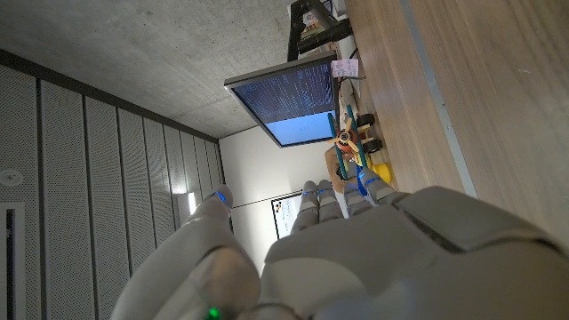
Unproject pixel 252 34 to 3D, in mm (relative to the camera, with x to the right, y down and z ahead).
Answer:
(-208, -776, 1226)

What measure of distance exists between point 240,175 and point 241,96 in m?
1.861

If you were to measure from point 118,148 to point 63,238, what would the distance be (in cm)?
60.8

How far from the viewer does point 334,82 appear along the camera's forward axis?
66.4 centimetres

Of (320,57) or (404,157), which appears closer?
(404,157)

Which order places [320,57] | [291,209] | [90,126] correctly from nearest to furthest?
[320,57], [90,126], [291,209]

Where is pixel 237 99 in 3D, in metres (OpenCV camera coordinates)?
(-0.175, -0.240, 0.725)

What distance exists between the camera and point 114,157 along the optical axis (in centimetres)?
135.0

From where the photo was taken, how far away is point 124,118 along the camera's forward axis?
1.488 metres

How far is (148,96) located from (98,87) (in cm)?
28.9

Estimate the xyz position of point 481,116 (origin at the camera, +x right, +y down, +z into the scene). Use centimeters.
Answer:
(18.0, -4.5, 18.1)

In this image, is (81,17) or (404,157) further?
(81,17)

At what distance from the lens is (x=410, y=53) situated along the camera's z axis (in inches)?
10.94

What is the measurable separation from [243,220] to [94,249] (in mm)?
1445

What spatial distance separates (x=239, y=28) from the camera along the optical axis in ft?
3.819

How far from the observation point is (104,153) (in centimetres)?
130.2

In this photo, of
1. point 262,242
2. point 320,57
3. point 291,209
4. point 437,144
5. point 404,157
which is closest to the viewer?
point 437,144

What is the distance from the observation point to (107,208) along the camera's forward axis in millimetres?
1234

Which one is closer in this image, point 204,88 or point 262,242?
point 204,88

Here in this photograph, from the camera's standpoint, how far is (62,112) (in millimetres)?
1140

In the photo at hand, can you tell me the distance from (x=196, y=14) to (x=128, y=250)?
137.1 centimetres

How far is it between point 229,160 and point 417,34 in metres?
2.473

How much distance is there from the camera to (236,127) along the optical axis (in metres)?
2.415
